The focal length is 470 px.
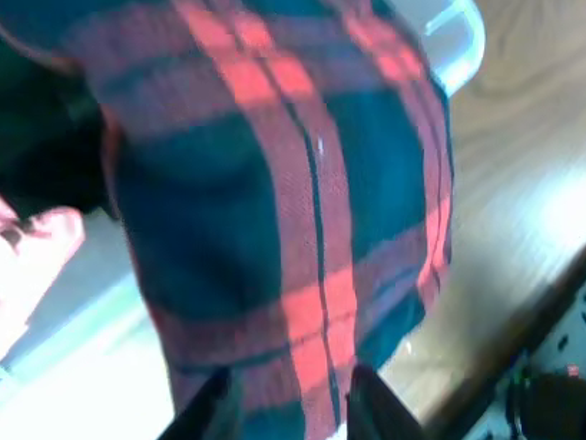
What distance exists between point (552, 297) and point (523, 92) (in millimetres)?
195

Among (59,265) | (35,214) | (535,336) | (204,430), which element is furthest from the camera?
(535,336)

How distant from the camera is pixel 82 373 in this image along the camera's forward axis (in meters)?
0.27

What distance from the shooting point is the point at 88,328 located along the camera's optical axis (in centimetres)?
27.4

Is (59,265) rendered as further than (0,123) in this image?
Yes

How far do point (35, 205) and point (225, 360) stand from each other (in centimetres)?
15.3

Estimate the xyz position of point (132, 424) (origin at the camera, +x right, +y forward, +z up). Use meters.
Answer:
(-0.097, 0.277, -0.124)

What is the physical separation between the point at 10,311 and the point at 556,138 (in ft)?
1.57

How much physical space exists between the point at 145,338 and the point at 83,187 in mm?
107

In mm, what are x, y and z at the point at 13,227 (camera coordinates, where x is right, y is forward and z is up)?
(-138, 226, -4)

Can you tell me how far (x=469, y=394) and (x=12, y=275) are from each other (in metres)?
0.34

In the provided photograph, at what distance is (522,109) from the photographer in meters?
0.45

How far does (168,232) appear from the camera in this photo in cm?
11.7

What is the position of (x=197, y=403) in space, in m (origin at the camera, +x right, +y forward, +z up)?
(-0.016, 0.075, -0.030)

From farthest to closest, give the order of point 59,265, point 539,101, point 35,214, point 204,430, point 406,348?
point 539,101
point 406,348
point 59,265
point 35,214
point 204,430

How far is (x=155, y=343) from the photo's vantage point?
28.9cm

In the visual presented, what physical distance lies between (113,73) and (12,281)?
0.17m

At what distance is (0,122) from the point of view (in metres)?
0.19

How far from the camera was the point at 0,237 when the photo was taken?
22.2 centimetres

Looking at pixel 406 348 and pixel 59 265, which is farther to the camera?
pixel 406 348

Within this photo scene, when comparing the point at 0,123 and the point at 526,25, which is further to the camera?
the point at 526,25

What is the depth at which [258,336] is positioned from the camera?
0.395ft

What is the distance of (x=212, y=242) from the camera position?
0.12 meters
